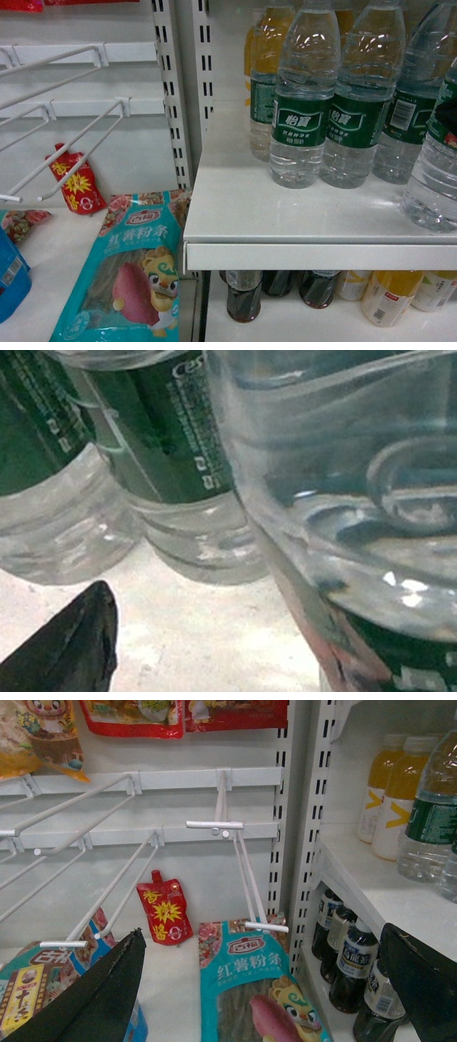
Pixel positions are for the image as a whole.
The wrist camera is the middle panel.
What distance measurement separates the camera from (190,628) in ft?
0.841

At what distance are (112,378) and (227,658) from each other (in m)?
0.114

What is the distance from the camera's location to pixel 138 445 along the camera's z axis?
0.622ft

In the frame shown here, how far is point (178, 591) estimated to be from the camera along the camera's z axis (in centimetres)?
26.6

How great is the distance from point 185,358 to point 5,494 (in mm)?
87

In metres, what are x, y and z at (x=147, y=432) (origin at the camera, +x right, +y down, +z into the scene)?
(-0.021, -0.023, 0.185)

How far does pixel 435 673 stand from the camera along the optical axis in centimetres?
8.2

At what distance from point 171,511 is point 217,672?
62mm

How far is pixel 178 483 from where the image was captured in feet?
0.659

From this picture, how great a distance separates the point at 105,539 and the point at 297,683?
87mm

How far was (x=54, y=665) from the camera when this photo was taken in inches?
3.41

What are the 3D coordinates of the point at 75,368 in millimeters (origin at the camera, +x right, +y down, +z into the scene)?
(-36, -37, 171)

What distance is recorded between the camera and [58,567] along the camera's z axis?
270 millimetres

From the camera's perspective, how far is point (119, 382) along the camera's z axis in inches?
6.75

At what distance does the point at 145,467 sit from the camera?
197 millimetres

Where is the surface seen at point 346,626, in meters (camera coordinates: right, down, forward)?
(0.014, 0.013, 0.083)
